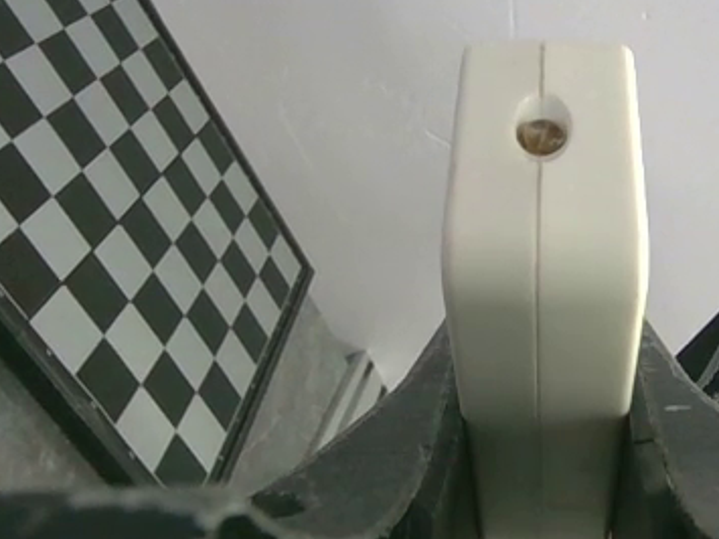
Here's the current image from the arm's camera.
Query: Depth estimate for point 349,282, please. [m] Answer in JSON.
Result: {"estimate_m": 0.846}
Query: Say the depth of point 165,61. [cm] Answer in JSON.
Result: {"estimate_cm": 68.5}
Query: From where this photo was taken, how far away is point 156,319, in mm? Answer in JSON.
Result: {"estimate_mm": 565}
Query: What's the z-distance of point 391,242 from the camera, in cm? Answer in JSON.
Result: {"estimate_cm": 82.3}
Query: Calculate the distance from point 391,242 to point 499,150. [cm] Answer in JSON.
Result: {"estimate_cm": 73.5}
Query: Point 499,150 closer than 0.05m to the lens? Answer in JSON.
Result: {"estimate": false}
